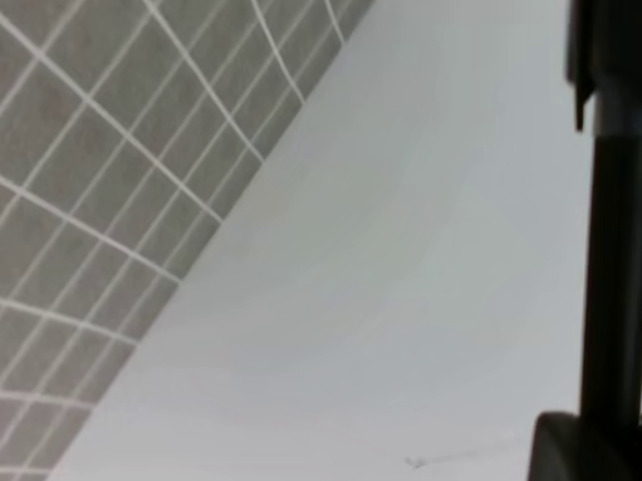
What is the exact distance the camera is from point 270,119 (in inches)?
19.06

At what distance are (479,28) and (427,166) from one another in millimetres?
95

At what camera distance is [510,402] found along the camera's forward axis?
435 mm

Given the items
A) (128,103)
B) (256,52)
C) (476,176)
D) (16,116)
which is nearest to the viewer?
(16,116)

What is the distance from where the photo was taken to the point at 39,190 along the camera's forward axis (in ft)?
1.08

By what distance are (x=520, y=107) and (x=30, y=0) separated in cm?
30.2

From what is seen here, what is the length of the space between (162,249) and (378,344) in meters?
0.14

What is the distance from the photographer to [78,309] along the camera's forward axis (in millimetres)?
409

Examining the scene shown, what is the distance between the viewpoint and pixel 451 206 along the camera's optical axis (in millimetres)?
468

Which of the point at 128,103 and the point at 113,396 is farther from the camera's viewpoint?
the point at 113,396

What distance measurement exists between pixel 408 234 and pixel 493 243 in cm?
5.0

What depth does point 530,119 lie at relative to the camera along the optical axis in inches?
18.54

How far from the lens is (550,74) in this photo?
18.69 inches

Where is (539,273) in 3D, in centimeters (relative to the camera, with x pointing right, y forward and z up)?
(12.7, 44.9, -1.9)

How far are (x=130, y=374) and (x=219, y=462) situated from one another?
0.08 meters

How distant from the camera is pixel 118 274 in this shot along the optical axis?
426mm

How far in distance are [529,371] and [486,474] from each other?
0.205 ft

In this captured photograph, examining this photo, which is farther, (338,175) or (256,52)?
(338,175)

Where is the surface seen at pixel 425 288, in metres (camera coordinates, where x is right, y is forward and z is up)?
(0.063, 0.460, -0.029)

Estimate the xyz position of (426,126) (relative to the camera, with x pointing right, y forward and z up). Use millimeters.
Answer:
(66, 484, 71)

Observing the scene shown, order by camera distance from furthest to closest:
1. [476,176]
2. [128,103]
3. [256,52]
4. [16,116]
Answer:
1. [476,176]
2. [256,52]
3. [128,103]
4. [16,116]

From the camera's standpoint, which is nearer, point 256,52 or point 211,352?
point 256,52

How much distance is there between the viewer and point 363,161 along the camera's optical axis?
1.600 ft
